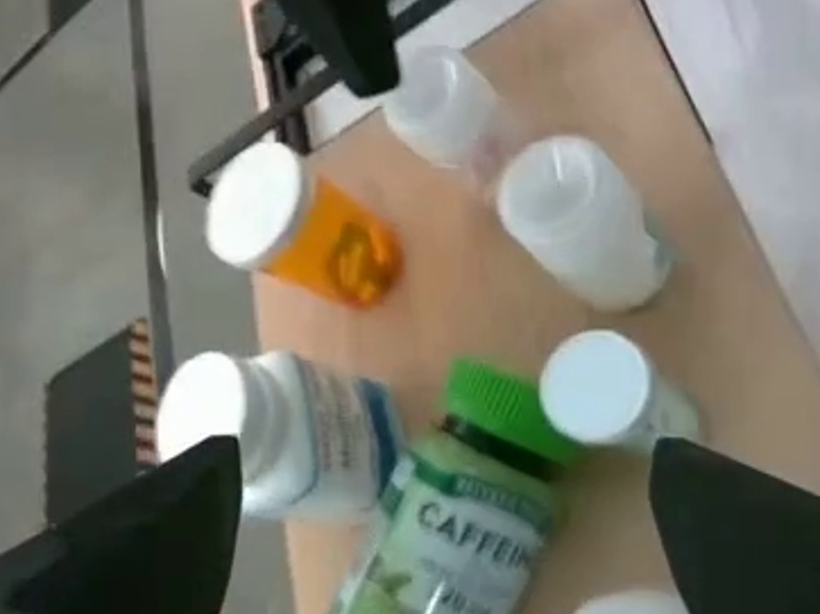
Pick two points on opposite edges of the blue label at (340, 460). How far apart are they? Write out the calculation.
True span ≈ 4.5 cm
Opposite edges: (332, 514), (354, 380)
Apparent span = √((354 − 332)² + (514 − 380)²) = 136 px
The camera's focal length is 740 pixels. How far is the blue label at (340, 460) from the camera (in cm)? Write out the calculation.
Depth = focal length × true span ÷ apparent span = 740 × 4.5 ÷ 136 = 24.5 cm
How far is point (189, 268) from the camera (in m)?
1.979
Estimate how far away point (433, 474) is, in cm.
20.2
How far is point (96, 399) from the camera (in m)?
2.070
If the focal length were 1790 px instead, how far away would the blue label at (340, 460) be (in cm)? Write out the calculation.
Depth = focal length × true span ÷ apparent span = 1790 × 4.5 ÷ 136 = 59.2 cm
